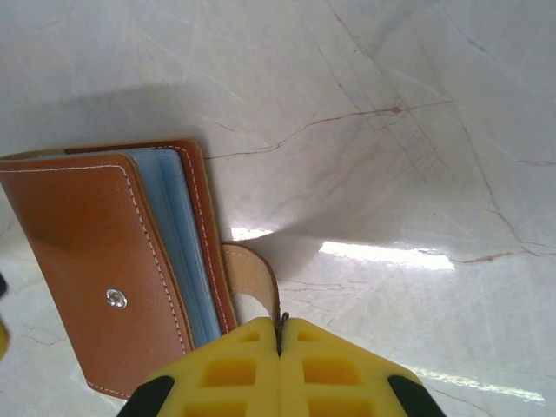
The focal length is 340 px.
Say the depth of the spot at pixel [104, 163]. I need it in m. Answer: about 0.097 metres
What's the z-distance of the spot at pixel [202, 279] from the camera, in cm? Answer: about 11.9 centimetres
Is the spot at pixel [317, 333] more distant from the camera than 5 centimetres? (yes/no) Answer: yes
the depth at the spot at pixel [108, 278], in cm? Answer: about 11.8 centimetres
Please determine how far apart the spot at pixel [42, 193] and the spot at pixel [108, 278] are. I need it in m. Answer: about 0.035 metres
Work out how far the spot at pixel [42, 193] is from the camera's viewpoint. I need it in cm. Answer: about 11.1 centimetres
